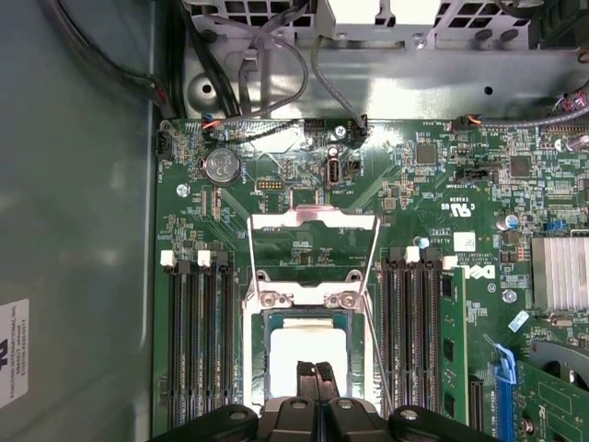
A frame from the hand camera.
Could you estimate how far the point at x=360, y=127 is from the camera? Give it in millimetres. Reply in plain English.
Relative to the camera, the point at x=360, y=127 sits at a depth of 195 mm.
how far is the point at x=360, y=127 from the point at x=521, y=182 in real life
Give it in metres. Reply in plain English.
Taking depth into account, the point at x=521, y=182 and the point at x=360, y=127 are 0.110 m apart.
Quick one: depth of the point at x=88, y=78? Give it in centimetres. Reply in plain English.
From the lens, the point at x=88, y=78 is about 15.1 cm away.
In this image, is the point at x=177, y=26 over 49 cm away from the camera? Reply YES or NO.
NO
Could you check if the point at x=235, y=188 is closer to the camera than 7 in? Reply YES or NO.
NO
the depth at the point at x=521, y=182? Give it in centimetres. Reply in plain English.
The estimated depth of the point at x=521, y=182 from the camera is 22.0 cm.
